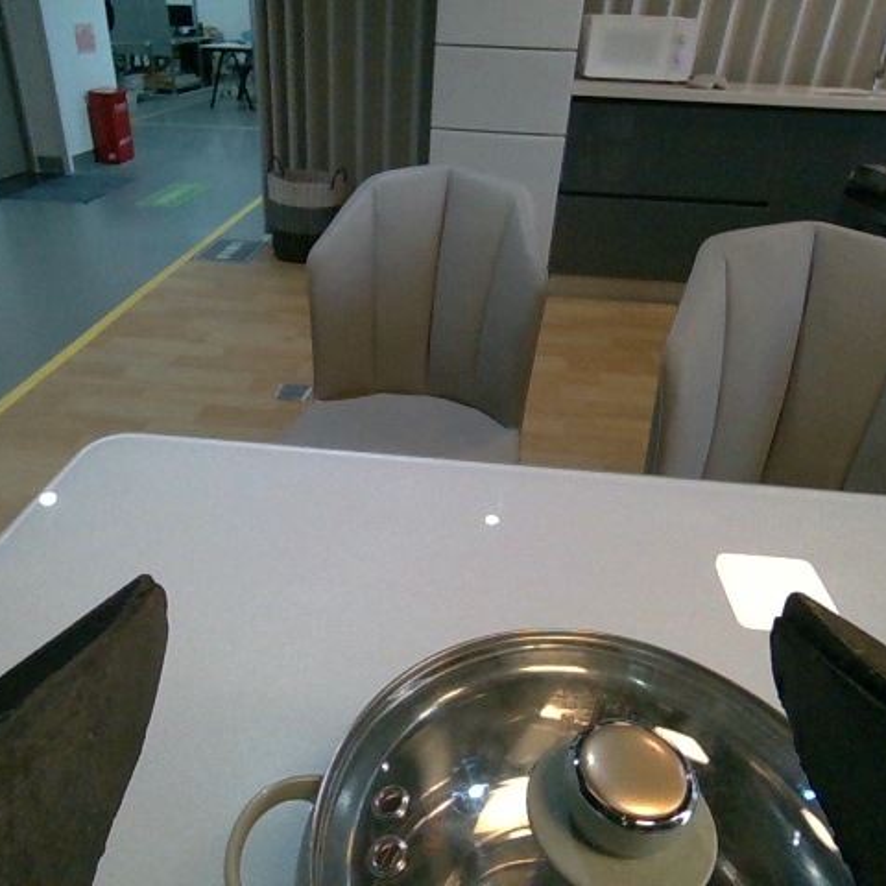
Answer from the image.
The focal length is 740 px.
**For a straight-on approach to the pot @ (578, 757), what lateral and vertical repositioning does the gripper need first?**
5.6 centimetres right and 15.9 centimetres down

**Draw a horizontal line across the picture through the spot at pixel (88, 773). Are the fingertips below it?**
no

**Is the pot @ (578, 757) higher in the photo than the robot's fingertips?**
no

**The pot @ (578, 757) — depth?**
26.5 centimetres

